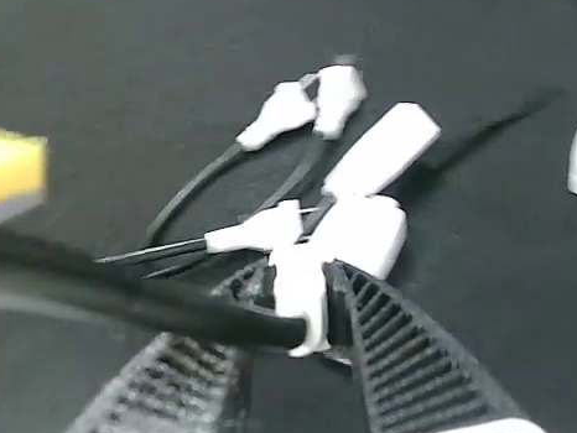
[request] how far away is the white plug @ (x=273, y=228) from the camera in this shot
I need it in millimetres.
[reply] About 245 mm from the camera.
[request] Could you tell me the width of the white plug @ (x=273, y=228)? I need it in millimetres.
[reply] 15 mm
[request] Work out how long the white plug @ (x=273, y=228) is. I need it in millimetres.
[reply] 41 mm, roughly.
